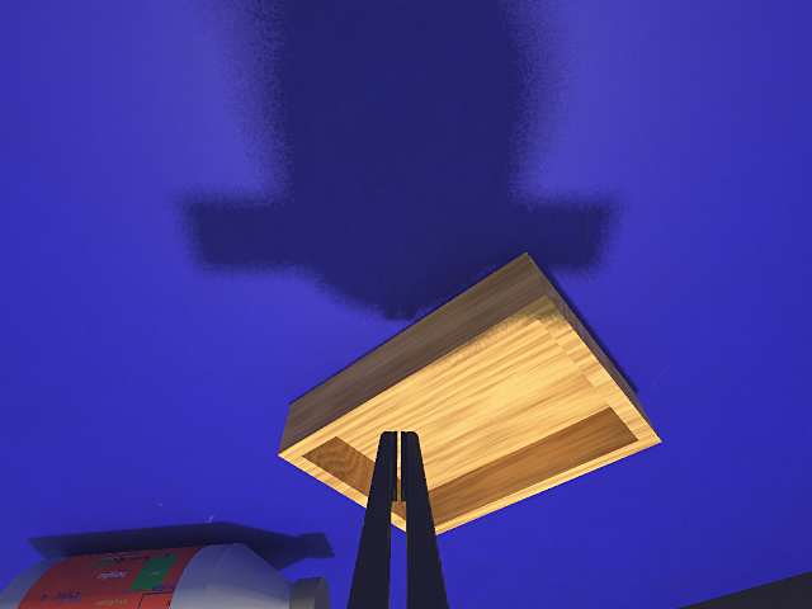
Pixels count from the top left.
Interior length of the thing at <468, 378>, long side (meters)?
0.10 metres
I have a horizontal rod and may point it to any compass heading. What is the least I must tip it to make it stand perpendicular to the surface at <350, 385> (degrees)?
0°
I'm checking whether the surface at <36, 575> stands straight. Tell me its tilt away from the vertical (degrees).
25°
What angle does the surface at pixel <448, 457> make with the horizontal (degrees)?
0°
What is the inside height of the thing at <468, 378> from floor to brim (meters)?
0.02 metres
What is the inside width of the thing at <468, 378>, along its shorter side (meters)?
0.08 metres
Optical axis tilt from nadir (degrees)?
36°
